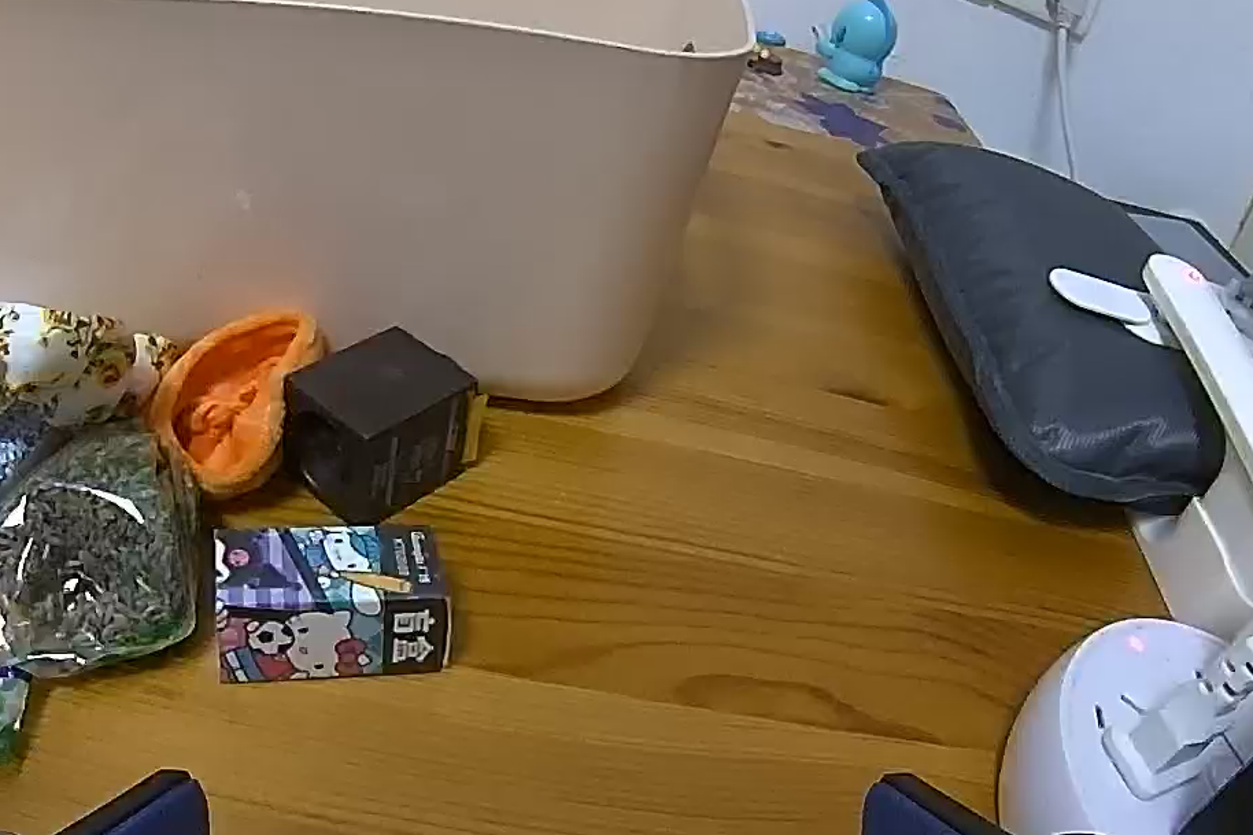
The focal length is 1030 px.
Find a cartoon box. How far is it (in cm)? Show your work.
Position in the image: (336, 602)
Edges: (213, 606), (450, 600)
Span in the image = √((450 - 213)² + (606 - 600)²) = 237 px
True span ≈ 5.1 cm
Depth = focal length · true span / span in the image = 1030 · 5.1 / 237 = 22.2 cm
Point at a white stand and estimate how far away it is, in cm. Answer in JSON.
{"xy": [1242, 405], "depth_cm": 27.2}
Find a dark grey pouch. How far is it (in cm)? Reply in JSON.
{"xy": [1049, 322], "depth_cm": 32.3}
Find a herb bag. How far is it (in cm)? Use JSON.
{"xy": [91, 562], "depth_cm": 20.7}
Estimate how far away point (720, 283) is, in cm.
39.1
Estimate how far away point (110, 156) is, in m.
0.233
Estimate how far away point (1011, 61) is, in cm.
67.7
